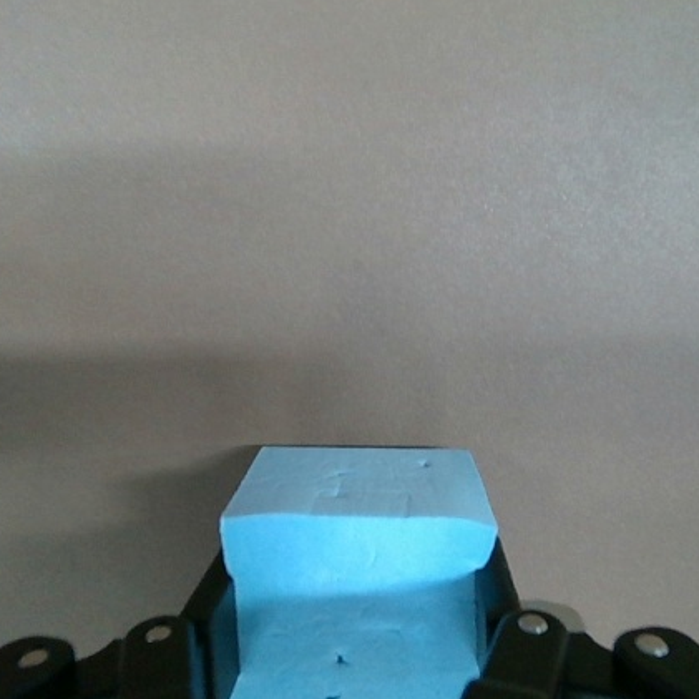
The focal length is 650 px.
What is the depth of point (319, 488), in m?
0.148
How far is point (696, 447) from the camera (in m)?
0.211
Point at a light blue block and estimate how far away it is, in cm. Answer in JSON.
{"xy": [354, 547], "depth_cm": 13.2}
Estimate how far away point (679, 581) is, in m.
0.214
